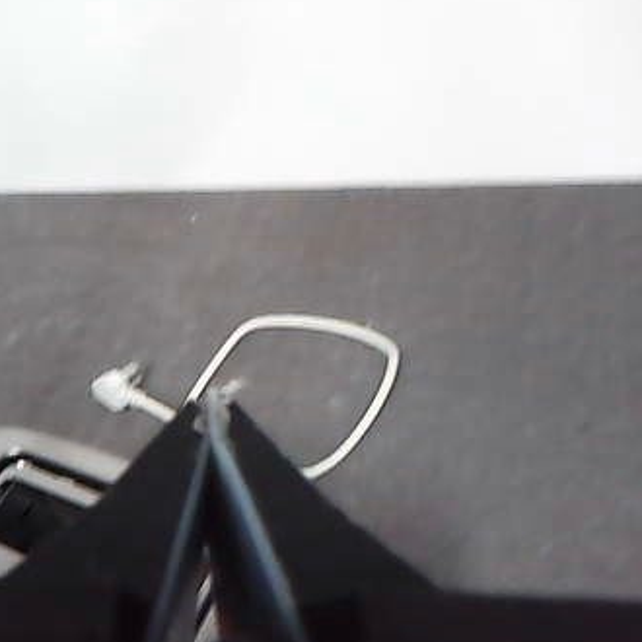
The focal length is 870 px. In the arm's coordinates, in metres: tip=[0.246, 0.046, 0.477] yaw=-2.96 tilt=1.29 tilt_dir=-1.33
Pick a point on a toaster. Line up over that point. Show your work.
Toaster: at (8, 493)
Where the gripper would land: below the picture
Gap right in the picture ≈ -0.177 m
Gap up in the picture ≈ 0.215 m
Picture right, in the arm's axes = (cos(yaw), sin(yaw)) = (cos(-2.96), sin(-2.96)) = (-0.984, -0.181)
Picture up, in the arm's axes = (-sin(yaw), cos(yaw)) = (0.181, -0.984)
Move = gap right * picture right + gap up * picture up = -0.177 * (-0.984, -0.181) + 0.215 * (0.181, -0.984) = (0.213, -0.180) m
Goal = tip + move = (0.246, 0.046) + (0.213, -0.180) = (0.459, -0.134) m
Distance to move = sqrt(0.213^2 + (-0.180)^2) = 0.279 m
Lined up before the move (within 0.02 m)? 0.279 >= 0.02, so no
